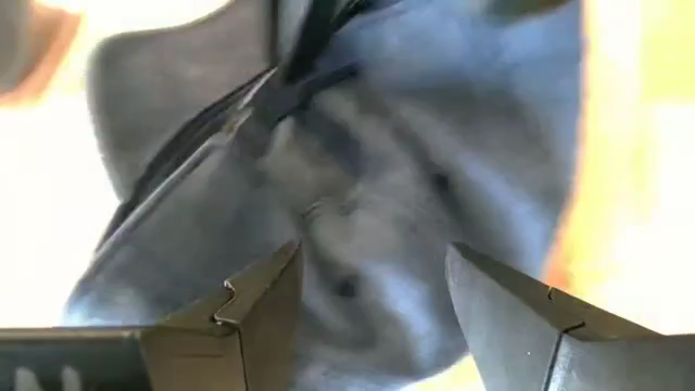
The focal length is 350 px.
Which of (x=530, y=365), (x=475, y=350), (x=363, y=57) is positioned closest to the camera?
(x=530, y=365)

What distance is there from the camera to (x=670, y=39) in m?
0.156

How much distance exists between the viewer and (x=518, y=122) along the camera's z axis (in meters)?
0.148

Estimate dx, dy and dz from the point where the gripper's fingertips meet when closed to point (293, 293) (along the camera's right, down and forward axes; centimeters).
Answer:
(-2.5, 0.6, -1.8)

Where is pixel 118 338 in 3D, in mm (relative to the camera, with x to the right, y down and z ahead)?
(-23, 14, 34)

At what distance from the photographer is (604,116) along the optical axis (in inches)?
5.93

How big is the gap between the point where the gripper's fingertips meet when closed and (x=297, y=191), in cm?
6.6

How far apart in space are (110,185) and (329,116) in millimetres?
125

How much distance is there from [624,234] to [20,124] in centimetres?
32.7

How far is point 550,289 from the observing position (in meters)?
0.074

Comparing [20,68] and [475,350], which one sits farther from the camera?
[20,68]

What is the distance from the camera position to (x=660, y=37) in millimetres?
157

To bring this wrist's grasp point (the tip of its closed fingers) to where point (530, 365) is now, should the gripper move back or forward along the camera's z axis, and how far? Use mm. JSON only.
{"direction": "back", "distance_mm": 43}

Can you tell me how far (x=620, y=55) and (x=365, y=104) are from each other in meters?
0.118

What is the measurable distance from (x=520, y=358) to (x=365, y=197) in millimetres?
96

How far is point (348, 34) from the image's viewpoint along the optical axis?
17.4 cm

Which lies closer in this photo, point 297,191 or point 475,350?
point 475,350

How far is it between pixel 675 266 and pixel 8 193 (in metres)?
0.324

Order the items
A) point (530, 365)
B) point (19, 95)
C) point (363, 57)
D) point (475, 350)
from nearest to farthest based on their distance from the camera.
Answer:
point (530, 365)
point (475, 350)
point (363, 57)
point (19, 95)

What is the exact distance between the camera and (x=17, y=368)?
0.113 feet

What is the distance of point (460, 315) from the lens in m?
0.097

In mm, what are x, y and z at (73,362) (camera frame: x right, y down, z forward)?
(-27, 16, 34)

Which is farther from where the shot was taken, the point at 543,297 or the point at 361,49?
the point at 361,49

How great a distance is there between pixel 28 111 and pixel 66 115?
0.030 meters

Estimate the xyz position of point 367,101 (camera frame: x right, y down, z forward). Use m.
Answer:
(0.008, -0.046, 0.166)

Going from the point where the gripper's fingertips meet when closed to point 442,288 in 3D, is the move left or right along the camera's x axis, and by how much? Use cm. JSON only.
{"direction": "right", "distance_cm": 2.6}

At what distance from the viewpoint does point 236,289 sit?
0.072m
